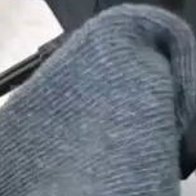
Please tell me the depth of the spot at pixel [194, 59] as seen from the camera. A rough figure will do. 0.08 meters
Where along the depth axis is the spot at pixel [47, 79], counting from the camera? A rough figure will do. 0.08 meters
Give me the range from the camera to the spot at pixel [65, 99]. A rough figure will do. 0.08 meters
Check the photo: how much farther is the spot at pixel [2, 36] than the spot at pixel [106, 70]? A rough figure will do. 2.43 meters
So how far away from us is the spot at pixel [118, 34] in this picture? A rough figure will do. 0.08 meters
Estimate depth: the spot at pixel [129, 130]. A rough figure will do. 0.08 meters
